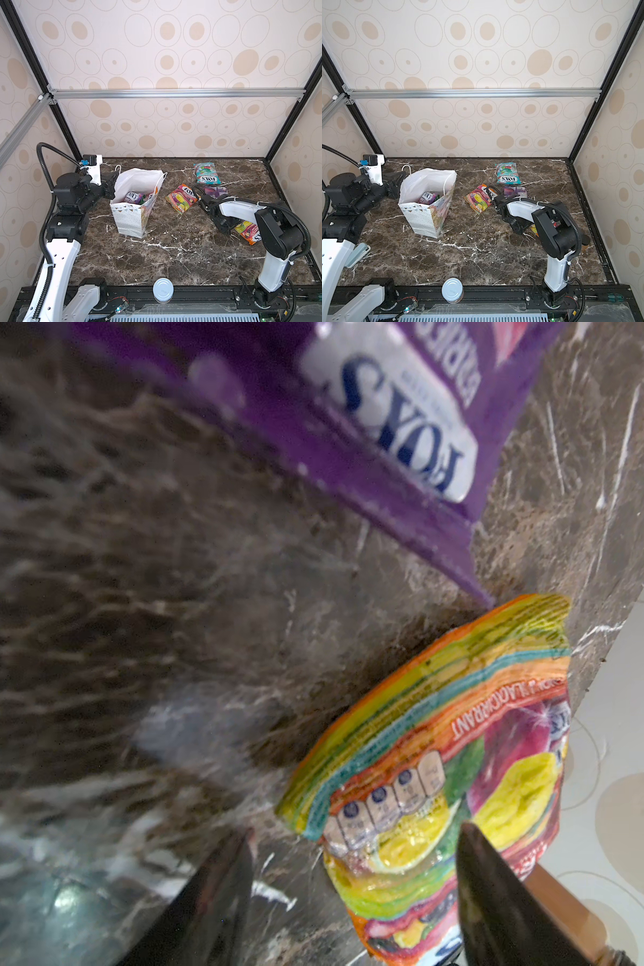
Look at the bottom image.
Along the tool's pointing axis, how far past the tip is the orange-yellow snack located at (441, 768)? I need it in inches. 0.6in
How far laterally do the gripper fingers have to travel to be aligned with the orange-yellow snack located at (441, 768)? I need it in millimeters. Right by 26mm
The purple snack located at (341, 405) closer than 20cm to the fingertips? Yes
